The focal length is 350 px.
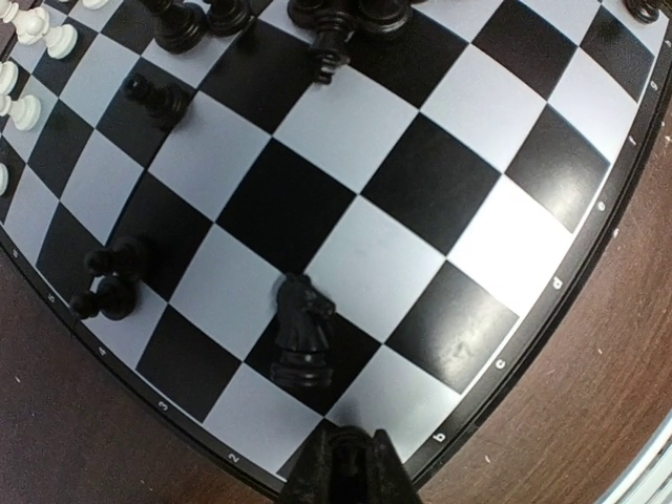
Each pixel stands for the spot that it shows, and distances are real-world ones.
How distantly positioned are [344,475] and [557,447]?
0.10 m

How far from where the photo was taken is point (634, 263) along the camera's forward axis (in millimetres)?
114

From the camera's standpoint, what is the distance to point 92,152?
10.3 centimetres

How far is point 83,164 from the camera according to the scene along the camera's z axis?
104mm

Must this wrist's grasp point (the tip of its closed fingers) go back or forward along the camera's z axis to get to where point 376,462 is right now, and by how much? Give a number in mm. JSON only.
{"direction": "back", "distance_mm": 19}

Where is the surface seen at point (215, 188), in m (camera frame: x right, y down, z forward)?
(-0.040, -0.023, 0.102)

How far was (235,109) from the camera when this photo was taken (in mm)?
100

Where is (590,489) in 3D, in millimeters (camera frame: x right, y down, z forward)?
(123, 114, 123)

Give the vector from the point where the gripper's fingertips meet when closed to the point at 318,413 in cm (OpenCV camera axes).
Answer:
(-1.0, -0.5, 1.4)

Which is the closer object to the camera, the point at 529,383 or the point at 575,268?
the point at 575,268

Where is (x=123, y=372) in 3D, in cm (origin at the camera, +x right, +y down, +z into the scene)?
(-8.3, 4.1, 11.1)

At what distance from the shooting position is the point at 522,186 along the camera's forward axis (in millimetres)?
98

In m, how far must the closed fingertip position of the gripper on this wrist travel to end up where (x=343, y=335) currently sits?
0.03

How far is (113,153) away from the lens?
10.3 cm

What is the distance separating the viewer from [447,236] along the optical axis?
0.10 m

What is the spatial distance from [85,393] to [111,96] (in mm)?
132

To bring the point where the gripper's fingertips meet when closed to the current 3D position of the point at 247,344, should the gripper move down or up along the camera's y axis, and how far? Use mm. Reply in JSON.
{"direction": "up", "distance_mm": 27}

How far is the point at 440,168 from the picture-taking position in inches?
3.88

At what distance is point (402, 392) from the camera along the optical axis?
0.344 feet

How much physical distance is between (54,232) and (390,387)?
0.14 metres

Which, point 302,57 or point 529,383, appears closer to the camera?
point 302,57

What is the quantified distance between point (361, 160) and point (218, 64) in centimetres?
5.8

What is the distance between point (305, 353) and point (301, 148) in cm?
5.9

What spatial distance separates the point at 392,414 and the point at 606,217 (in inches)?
3.84
